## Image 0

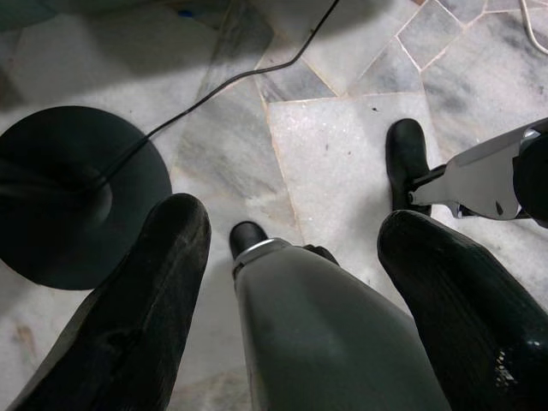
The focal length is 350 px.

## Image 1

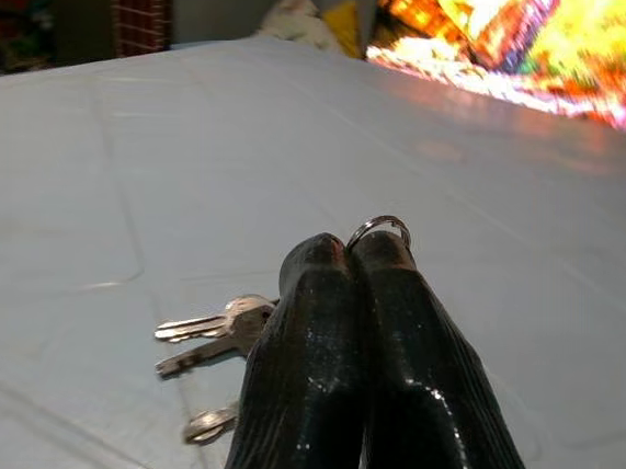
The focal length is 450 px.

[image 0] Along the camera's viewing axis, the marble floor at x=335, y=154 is 0.613 m out.
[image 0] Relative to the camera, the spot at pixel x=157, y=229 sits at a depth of 0.078 m.
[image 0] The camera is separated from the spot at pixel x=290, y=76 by 0.596 m.
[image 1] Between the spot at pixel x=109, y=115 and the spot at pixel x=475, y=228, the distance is 0.290 m.
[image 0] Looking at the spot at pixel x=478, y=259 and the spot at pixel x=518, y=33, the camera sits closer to the spot at pixel x=478, y=259.
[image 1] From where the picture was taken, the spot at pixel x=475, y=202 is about 0.309 m away.
